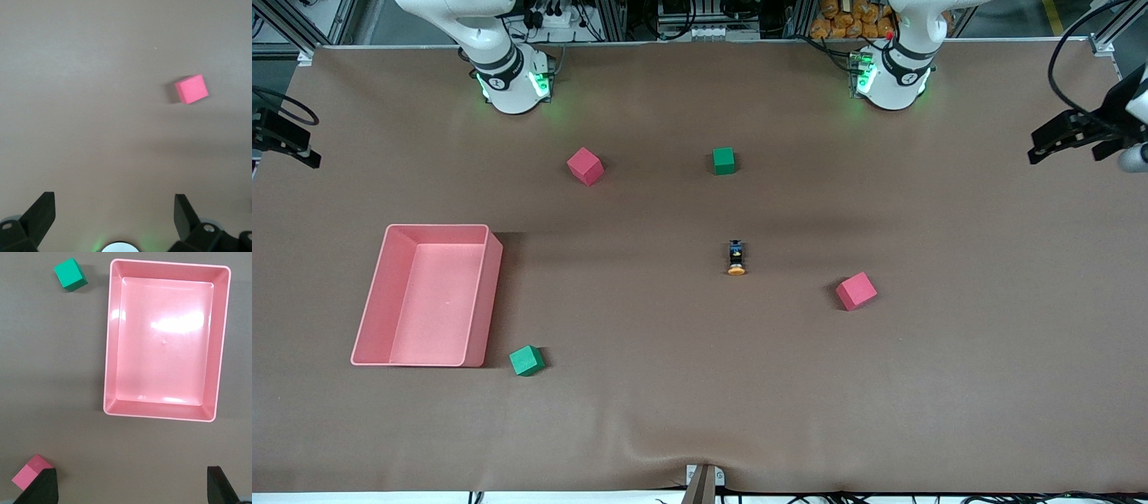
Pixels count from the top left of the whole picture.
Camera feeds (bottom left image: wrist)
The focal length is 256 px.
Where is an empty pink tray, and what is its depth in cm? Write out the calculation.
Location: (167, 264)
Opposite edges: (160, 418), (171, 262)
Size in pixels = √((171 - 160)² + (418 - 262)²) = 156 px
True size ≈ 32.6 cm
Distance from the camera = focal length · true size / size in pixels = 256 · 32.6 / 156 = 53.5 cm
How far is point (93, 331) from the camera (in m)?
0.63
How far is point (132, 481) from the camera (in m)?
0.68
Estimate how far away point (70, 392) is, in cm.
64.9
